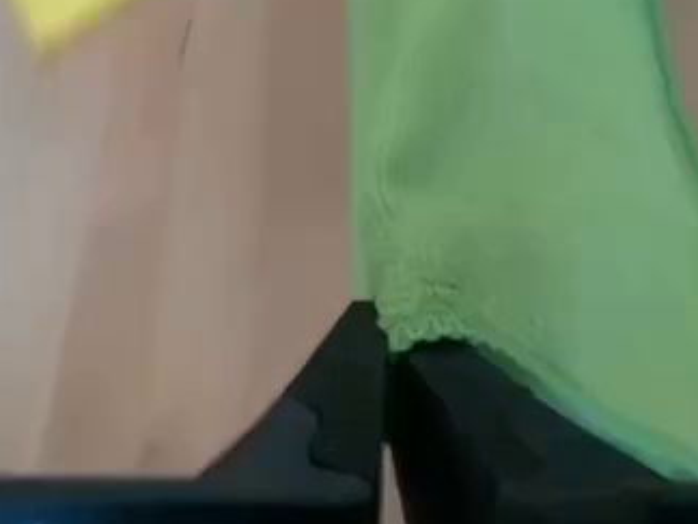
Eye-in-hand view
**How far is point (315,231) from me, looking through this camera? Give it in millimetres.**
316 mm, roughly.

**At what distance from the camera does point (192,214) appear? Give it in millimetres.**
337 mm or so.

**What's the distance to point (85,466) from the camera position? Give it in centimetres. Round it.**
Approximately 28 cm.

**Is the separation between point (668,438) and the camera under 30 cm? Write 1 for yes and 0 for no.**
1

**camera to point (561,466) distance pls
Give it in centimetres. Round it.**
It's roughly 7 cm from the lens.

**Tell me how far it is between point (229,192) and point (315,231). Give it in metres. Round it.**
Roughly 0.05 m in a straight line.

